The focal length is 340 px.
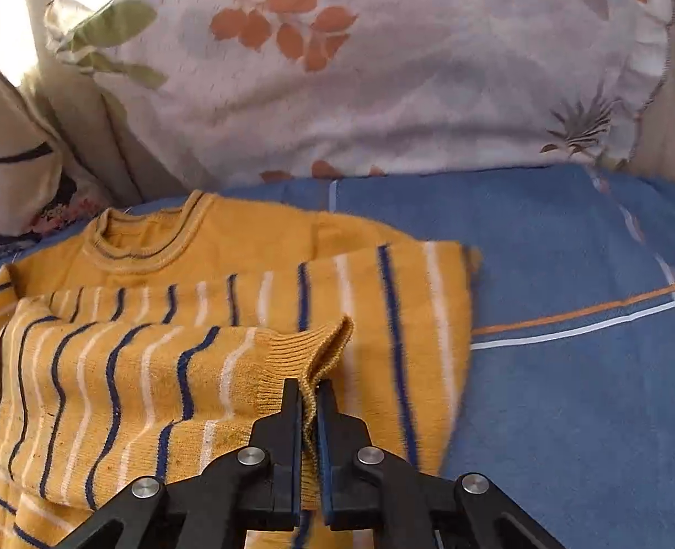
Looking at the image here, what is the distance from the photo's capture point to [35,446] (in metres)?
0.11

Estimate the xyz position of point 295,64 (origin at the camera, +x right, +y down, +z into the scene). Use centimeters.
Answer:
(-2.2, -12.9, 17.9)

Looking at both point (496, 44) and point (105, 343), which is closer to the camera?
point (105, 343)

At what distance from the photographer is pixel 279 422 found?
3.58 inches

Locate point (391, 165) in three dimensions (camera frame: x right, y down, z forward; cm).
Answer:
(4.1, -8.1, 24.3)

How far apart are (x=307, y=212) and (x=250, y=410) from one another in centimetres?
11.9

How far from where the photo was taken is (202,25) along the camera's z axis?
15.3 centimetres

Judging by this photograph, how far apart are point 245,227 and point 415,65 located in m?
0.15

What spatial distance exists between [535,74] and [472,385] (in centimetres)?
19.7

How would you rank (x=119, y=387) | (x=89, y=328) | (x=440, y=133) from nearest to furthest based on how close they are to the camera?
(x=119, y=387) < (x=89, y=328) < (x=440, y=133)

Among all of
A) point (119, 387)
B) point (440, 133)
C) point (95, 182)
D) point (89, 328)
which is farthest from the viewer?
point (95, 182)

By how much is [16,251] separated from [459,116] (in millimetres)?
477

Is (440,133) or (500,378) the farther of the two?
(440,133)

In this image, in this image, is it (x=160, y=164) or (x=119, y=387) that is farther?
(x=160, y=164)

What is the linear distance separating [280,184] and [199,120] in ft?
0.27

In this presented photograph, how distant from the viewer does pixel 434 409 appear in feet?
0.40

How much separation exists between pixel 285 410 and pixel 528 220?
179 mm

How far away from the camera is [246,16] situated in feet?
0.49

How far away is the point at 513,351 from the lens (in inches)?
5.58

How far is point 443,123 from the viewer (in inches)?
8.38

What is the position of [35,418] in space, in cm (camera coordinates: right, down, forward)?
(-17.0, 8.0, 12.2)

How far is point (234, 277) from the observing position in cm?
18.0

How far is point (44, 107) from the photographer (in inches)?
7.98
